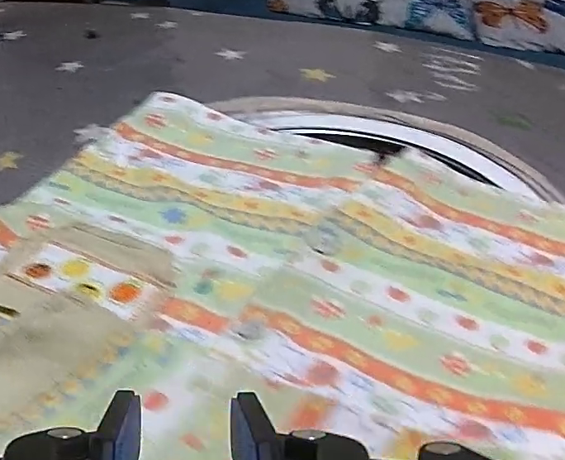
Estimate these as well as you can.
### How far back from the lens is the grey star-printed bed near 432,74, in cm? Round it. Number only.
51

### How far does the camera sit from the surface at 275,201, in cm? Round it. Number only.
34

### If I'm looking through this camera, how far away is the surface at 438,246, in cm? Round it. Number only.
31

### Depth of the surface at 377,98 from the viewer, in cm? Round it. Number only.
46

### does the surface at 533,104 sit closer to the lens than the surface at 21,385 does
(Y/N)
N

